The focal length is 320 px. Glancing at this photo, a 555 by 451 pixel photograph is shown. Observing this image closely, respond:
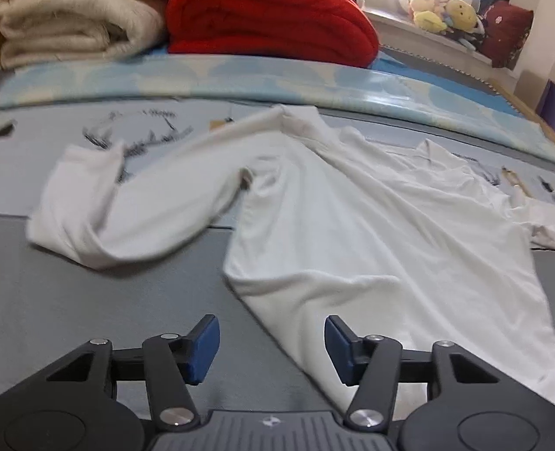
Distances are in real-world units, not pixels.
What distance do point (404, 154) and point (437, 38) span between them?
1071mm

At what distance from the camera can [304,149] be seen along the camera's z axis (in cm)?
47.5

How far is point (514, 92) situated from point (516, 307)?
1.574m

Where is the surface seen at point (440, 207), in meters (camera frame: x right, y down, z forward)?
(0.237, -0.030, 0.431)

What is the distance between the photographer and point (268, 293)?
0.286 m

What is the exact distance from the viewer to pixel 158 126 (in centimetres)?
47.1

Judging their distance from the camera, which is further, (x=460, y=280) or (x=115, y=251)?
(x=460, y=280)

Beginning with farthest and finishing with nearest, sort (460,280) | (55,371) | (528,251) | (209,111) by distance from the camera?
(209,111) > (528,251) > (460,280) > (55,371)

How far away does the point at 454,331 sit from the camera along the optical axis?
27.8 cm

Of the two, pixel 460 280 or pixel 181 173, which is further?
pixel 181 173

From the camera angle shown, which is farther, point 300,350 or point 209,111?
point 209,111

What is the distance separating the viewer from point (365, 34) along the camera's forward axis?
74.0 centimetres

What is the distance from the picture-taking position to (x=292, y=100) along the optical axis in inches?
23.64

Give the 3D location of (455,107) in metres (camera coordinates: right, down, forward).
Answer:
(0.513, -0.350, 0.793)

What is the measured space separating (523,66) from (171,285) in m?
1.843

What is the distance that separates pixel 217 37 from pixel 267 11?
0.146 meters

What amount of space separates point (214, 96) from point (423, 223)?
1.420ft

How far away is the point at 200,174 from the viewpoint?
0.397m

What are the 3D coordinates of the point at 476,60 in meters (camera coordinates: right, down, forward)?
(0.948, -0.808, 1.188)

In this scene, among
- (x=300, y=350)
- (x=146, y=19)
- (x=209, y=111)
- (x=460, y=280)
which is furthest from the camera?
(x=146, y=19)

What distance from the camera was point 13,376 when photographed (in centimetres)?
18.4

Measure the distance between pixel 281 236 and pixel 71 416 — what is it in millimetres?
296

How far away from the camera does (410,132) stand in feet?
1.967
